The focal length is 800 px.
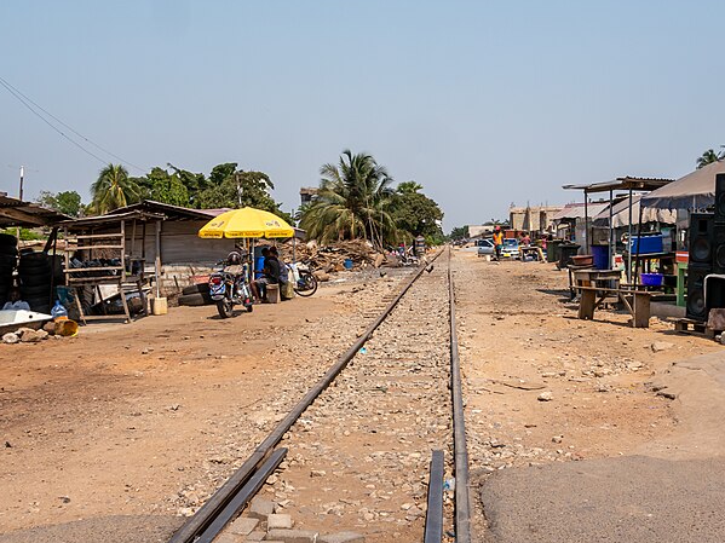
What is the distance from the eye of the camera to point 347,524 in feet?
15.5

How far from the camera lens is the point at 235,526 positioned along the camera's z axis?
463 cm

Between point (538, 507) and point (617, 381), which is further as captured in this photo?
point (617, 381)

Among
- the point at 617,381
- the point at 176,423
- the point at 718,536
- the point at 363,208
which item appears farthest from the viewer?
the point at 363,208

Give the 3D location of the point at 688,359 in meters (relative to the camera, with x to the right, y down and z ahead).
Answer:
(3.85, 1.05, 9.34)

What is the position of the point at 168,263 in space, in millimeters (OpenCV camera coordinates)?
(-5167, -226, 21681)

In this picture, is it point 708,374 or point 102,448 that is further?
point 708,374

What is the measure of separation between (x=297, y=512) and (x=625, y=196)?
20.9 meters

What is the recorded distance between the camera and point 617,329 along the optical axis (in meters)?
13.5

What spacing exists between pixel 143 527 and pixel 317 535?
1008mm

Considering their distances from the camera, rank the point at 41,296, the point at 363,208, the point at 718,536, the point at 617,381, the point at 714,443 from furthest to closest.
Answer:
the point at 363,208 > the point at 41,296 > the point at 617,381 > the point at 714,443 > the point at 718,536

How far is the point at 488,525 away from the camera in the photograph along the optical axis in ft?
14.9

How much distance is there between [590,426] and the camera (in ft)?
22.6

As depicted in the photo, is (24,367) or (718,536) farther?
(24,367)

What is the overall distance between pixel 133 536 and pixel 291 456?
6.02ft

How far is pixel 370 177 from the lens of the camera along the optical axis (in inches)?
1918

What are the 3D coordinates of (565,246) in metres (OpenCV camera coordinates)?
(8.66, -1.08, 33.82)

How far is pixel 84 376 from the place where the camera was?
32.9ft

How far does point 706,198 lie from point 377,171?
114 ft

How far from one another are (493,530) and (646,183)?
45.2 ft

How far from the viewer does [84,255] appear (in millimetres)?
21589

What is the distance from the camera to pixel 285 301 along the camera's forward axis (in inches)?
842

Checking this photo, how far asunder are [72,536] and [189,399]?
3.94 meters
